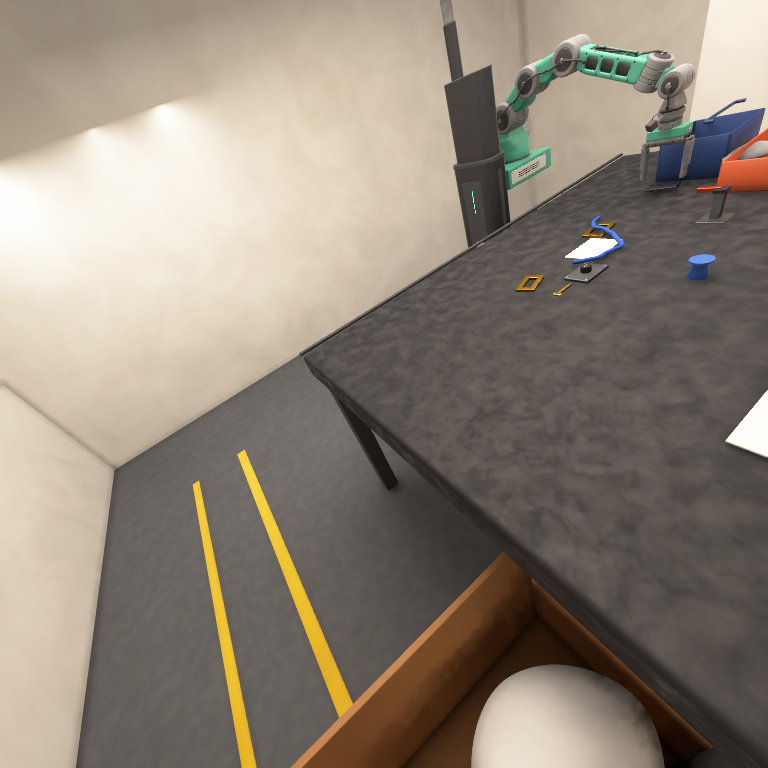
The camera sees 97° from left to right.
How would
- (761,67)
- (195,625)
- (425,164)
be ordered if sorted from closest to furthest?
1. (195,625)
2. (761,67)
3. (425,164)

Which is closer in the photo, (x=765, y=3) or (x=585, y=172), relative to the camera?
(x=765, y=3)

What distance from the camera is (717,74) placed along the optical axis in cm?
157.1

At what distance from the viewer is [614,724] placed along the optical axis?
23.17 inches

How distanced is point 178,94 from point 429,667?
282.6 centimetres

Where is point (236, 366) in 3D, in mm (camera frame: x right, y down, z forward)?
(-1148, -136, 2638)

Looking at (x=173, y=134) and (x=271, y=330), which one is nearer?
(x=173, y=134)

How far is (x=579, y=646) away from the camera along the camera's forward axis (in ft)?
2.86

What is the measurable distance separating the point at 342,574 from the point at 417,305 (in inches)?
41.76

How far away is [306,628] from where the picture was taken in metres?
1.21

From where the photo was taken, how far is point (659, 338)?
2.298 feet

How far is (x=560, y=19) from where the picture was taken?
8.673ft

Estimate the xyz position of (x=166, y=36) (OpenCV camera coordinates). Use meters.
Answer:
(-1.158, -1.850, 1.804)

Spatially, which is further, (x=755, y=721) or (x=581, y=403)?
(x=581, y=403)

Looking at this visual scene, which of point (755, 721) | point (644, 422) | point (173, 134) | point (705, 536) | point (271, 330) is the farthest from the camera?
point (271, 330)

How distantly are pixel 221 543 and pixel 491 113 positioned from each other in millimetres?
2210

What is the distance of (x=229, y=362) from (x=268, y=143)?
4.990 ft

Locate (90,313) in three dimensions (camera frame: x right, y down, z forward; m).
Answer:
(-1.780, -0.427, 2.055)

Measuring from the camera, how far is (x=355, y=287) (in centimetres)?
293.2

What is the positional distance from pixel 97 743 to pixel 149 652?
0.823 feet

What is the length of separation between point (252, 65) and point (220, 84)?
0.767 ft

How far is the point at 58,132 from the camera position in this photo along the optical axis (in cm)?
172.7

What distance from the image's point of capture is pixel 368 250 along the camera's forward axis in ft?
9.41
